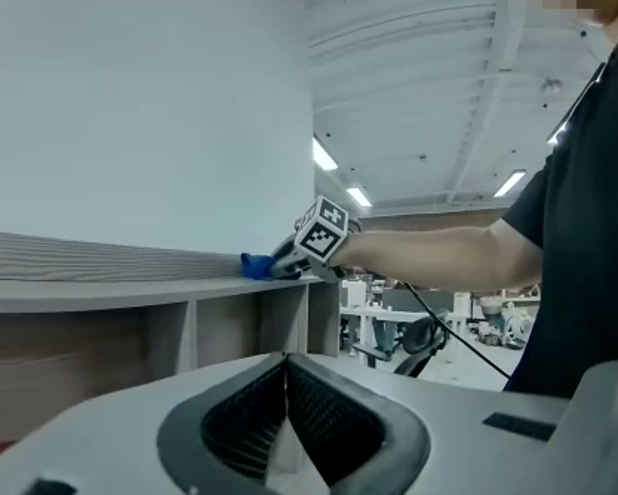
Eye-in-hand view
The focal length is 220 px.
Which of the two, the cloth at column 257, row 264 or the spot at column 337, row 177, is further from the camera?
The spot at column 337, row 177
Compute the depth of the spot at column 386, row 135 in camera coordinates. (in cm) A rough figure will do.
266 cm
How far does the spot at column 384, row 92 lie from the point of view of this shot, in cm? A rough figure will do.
157 cm
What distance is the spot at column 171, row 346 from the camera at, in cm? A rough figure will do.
24 cm
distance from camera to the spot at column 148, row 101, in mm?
290 mm
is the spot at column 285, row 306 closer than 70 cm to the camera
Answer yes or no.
Yes
